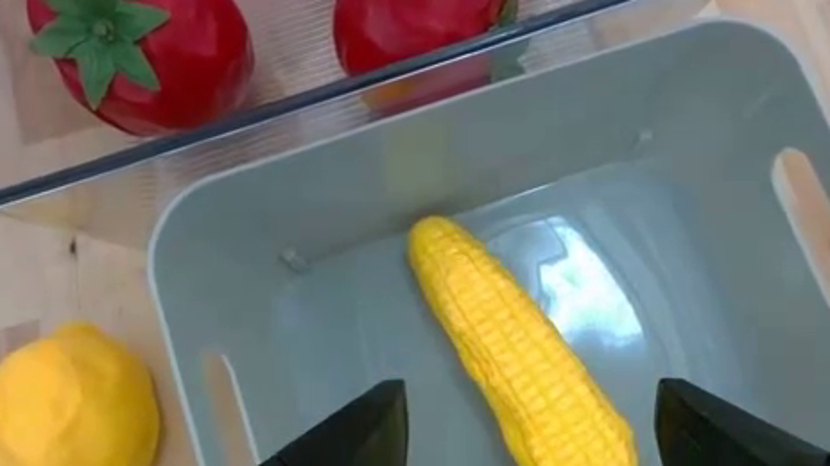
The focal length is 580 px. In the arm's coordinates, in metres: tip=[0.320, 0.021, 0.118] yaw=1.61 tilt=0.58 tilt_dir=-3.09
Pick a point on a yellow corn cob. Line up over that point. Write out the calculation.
Yellow corn cob: at (569, 440)
Spot straight below the gripper: (509, 423)
Gap right in the picture ≈ 0.020 m
Gap up in the picture ≈ -0.006 m
Picture right, in the arm's axes = (cos(yaw), sin(yaw)) = (cos(1.61), sin(1.61)) = (-0.039, 0.999)
Picture up, in the arm's axes = (-sin(yaw), cos(yaw)) = (-0.999, -0.039)
Move = gap right × picture right + gap up × picture up = 0.020 × (-0.039, 0.999) + (-0.006) × (-0.999, -0.039) = (0.005, 0.020) m
Target = tip + move = (0.320, 0.021) + (0.005, 0.020) = (0.325, 0.041) m
Length of the move = √(0.005² + 0.020²) = 0.021 m
Lined up before moving (within 0.02 m)? 0.021 ≥ 0.02, so no
